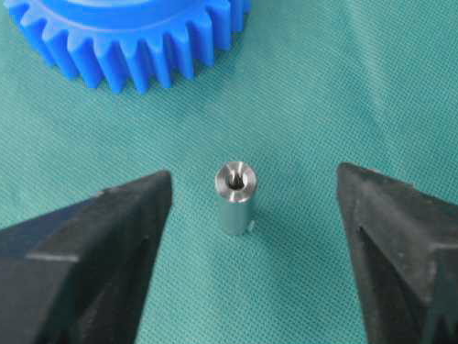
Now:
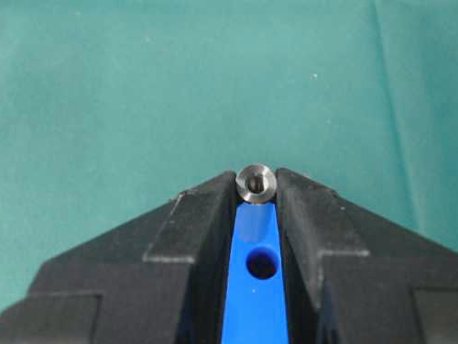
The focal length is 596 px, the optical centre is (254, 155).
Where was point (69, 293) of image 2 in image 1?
on the gripper
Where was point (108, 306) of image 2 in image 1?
on the gripper
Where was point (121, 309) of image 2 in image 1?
on the gripper
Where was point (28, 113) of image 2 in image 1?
out of view
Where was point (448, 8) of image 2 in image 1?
out of view
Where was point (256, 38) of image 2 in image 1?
out of view
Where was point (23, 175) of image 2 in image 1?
out of view
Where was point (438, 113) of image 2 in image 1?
out of view
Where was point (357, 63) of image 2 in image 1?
out of view
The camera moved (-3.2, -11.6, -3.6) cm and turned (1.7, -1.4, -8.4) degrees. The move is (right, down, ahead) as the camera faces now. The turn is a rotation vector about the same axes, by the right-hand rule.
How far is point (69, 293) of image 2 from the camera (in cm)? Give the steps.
Same point in image 1: it moves with the camera, so can't triangulate
Estimated depth ≈ 8.0 cm
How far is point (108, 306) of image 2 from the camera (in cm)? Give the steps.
Same point in image 1: it moves with the camera, so can't triangulate
Estimated depth ≈ 7.7 cm
